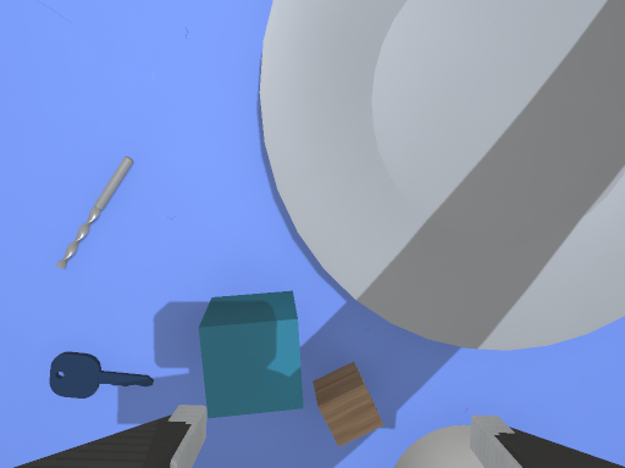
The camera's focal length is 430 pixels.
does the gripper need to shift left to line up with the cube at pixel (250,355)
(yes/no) Yes
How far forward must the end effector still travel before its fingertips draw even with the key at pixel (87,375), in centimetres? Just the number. 10.9
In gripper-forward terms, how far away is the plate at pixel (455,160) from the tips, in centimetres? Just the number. 10.9
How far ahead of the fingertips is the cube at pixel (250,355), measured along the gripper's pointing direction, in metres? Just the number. 0.074
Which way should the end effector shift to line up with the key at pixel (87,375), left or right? left
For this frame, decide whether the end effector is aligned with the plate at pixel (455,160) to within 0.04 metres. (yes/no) No
